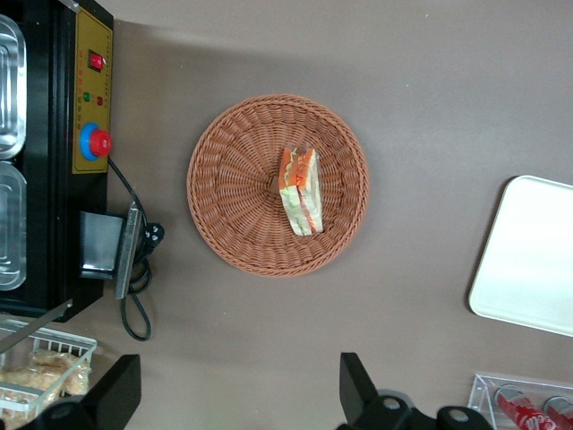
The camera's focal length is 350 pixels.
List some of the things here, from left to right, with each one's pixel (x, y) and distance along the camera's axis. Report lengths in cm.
1. metal container lid: [12, 184]; 46.8 cm
2. white plastic basket: [14, 399]; 51.3 cm
3. packaged bread: [39, 377]; 59.0 cm
4. black electric machine: [55, 65]; 45.2 cm
5. packaged bread: [77, 383]; 61.4 cm
6. round wicker basket: [234, 201]; 60.3 cm
7. wrapped sandwich: [299, 186]; 47.9 cm
8. clear plastic bin: [482, 399]; 67.1 cm
9. red soda can: [517, 407]; 63.4 cm
10. white rectangular tray: [525, 274]; 62.9 cm

